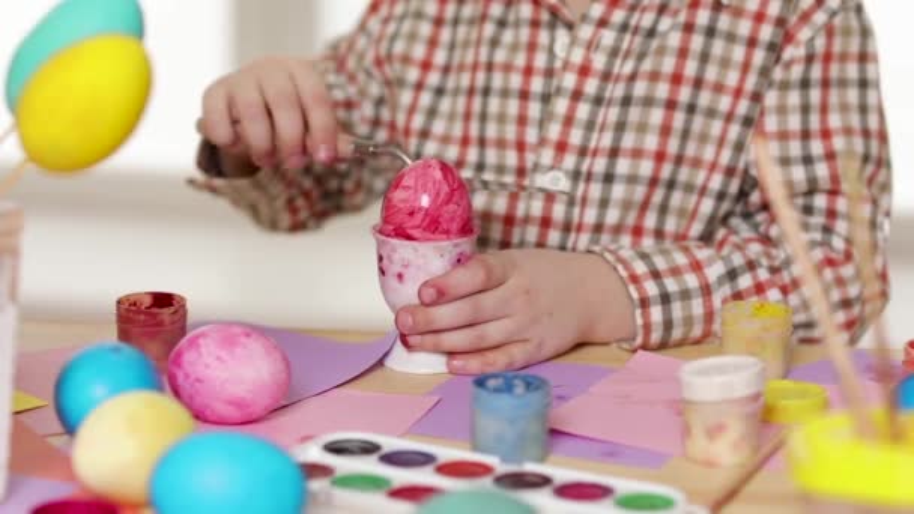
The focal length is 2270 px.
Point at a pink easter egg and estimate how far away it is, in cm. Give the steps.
Location: (229, 373)
Edges: (169, 367), (290, 379)
Apparent size = √((290 − 169)² + (379 − 367)²) = 122 px
True size ≈ 5.5 cm
Depth = focal length × true size ÷ apparent size = 2270 × 5.5 ÷ 122 = 102.3 cm
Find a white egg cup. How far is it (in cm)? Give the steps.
Location: (406, 287)
Edges: (408, 371), (420, 241)
Apparent size = √((420 − 408)² + (371 − 241)²) = 131 px
True size ≈ 6.4 cm
Depth = focal length × true size ÷ apparent size = 2270 × 6.4 ÷ 131 = 110.9 cm
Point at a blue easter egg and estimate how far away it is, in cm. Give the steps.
Location: (101, 379)
Edges: (54, 403), (146, 356)
Apparent size = √((146 − 54)² + (403 − 356)²) = 103 px
True size ≈ 4.4 cm
Depth = focal length × true size ÷ apparent size = 2270 × 4.4 ÷ 103 = 97.0 cm
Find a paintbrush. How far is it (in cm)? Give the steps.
Location: (814, 286)
Edges: (756, 139), (871, 436)
Apparent size = √((871 − 756)² + (436 − 139)²) = 318 px
True size ≈ 11.8 cm
Depth = focal length × true size ÷ apparent size = 2270 × 11.8 ÷ 318 = 84.2 cm
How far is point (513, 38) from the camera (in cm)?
142.7
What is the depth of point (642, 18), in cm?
138.4
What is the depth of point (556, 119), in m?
1.386
